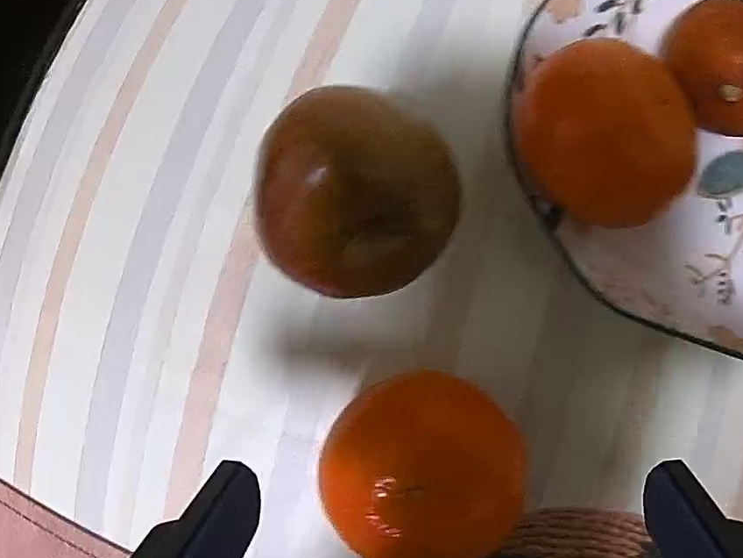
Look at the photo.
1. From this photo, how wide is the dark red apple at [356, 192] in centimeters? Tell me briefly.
Around 6.1 cm across.
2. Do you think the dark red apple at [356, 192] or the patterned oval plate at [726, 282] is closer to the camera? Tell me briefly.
Pretty sure it's the dark red apple.
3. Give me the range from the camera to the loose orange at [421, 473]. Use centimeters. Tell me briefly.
The camera is 14.2 cm from the loose orange at [421, 473].
